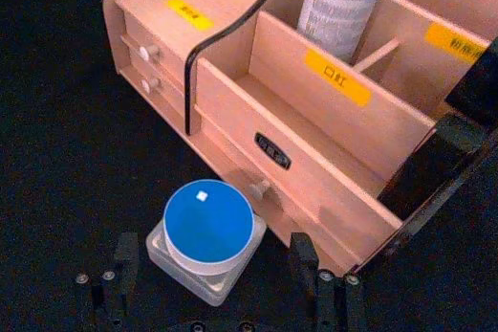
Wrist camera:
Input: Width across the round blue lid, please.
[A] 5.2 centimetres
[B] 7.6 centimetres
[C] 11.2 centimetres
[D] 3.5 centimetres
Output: [A] 5.2 centimetres
